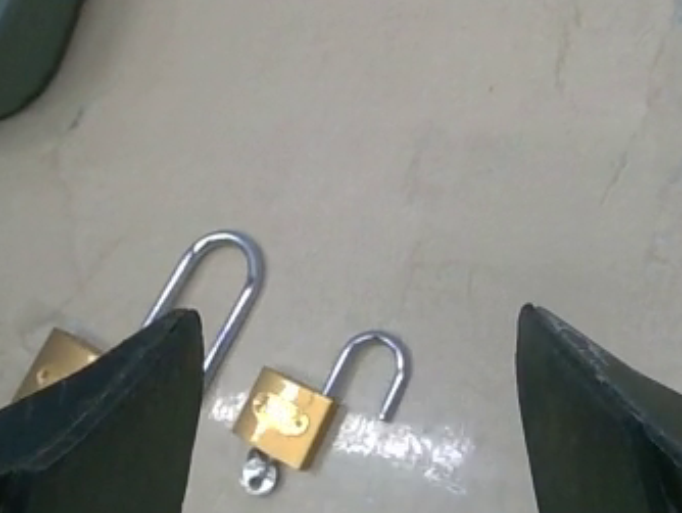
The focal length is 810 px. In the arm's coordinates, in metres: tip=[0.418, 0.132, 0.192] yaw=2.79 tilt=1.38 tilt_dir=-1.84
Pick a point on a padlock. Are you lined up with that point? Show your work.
Padlock: at (64, 354)
Spot straight below the gripper: (551, 486)
Error right in the picture: about -0.222 m
Error up in the picture: about 0.074 m
Picture right, in the arm's axes = (cos(yaw), sin(yaw)) = (cos(2.79), sin(2.79)) = (-0.939, 0.344)
Picture up, in the arm's axes = (-sin(yaw), cos(yaw)) = (-0.344, -0.939)
Move = error right * picture right + error up * picture up = -0.222 * (-0.939, 0.344) + 0.074 * (-0.344, -0.939) = (0.183, -0.146) m
New position = tip + move = (0.418, 0.132) + (0.183, -0.146) = (0.601, -0.014) m
Length of the move = sqrt(0.183^2 + (-0.146)^2) = 0.234 m
Lined up (within 0.02 m)? 0.234 >= 0.02, so no
